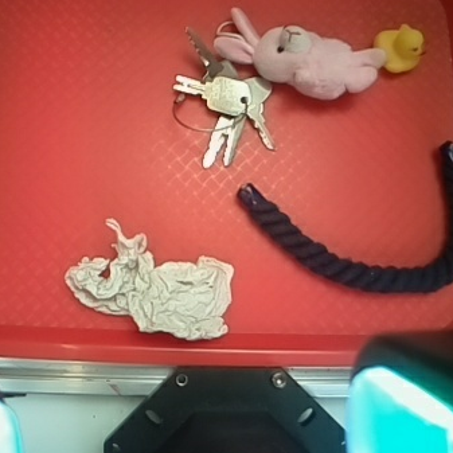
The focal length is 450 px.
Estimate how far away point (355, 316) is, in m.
0.31
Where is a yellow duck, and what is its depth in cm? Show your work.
Pixel: (402, 43)
Edges: (394, 30), (408, 71)
Apparent span = sqrt((408 - 394)^2 + (71 - 30)^2) = 43 px
True span: about 3.0 cm
Depth = focal length * true span / apparent span = 450 * 3.0 / 43 = 31.4 cm
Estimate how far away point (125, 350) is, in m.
0.29
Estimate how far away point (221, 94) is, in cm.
31.9
